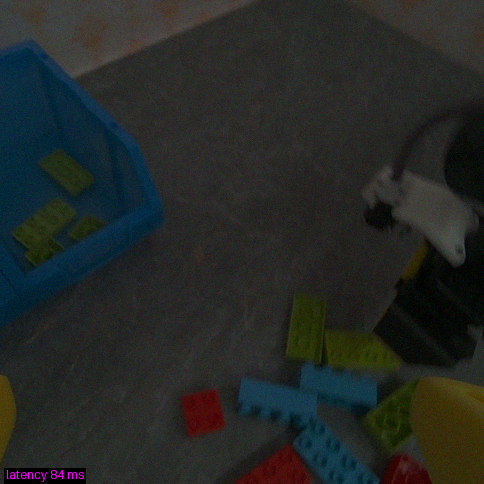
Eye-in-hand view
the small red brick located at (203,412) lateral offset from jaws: 6 millimeters left
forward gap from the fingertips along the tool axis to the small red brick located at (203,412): 167 millimeters
